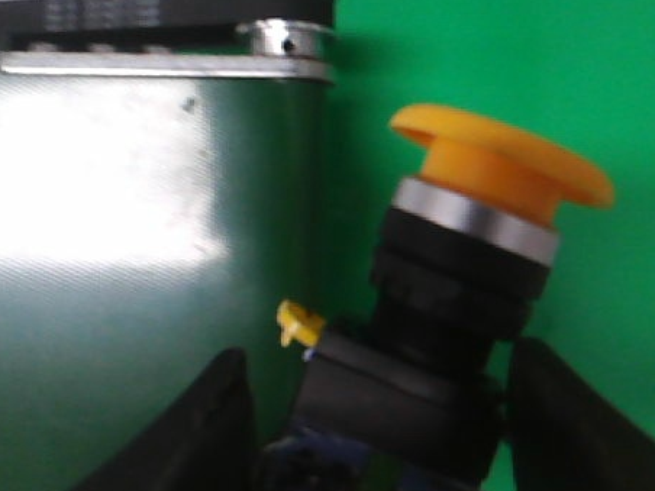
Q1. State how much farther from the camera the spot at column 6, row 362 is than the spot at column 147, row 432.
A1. That's about 9.5 cm.

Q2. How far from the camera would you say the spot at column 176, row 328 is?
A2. Maybe 19.0 cm.

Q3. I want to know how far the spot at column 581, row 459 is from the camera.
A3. That's 8.4 cm.

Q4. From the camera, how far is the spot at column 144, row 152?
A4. The depth is 18.9 cm.

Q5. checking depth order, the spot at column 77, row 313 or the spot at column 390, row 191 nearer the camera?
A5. Should be the spot at column 77, row 313.

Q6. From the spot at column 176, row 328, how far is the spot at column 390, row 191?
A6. Around 10.4 cm, point to point.

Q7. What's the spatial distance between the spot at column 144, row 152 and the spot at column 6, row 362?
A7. About 6.3 cm apart.

